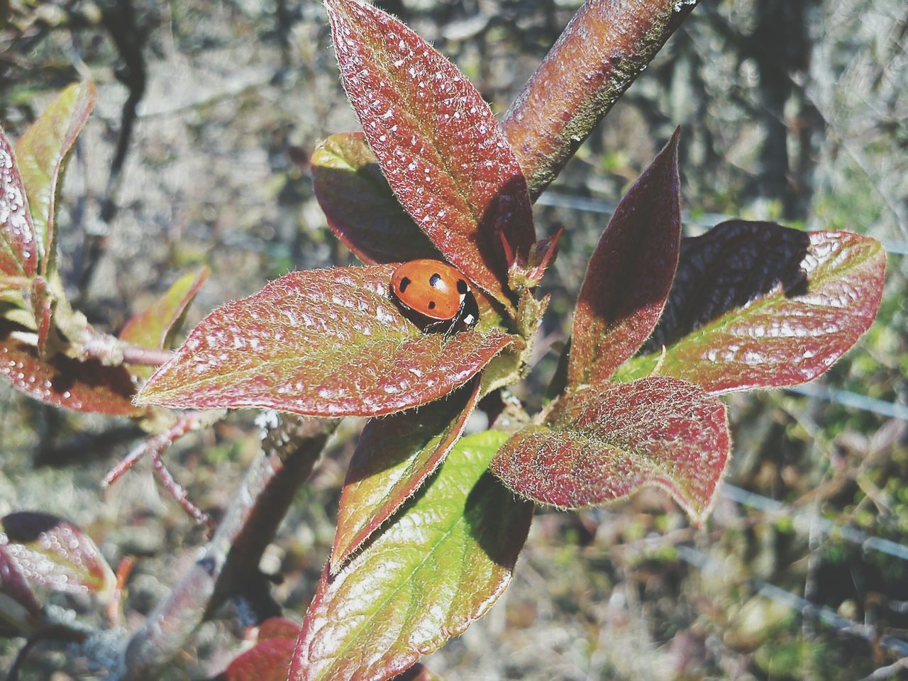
Q1. Please work out how wide the green leaf at [318, 352] is. Report lengths in mm. Leave out the unit.
A1. 11

Q2. Calculate the distance from the red ladybug shell at [432, 289] to the green leaf at [318, 352]. Report lengths in mm. Leave out the unit.
A2. 12

Q3. Need depth of the green leaf at [318, 352] from the camera. Report lengths in mm. Leave out the unit.
A3. 75

Q4. The red ladybug shell at [432, 289] is how far from the camera, in mm? Leave out the unit.
A4. 82

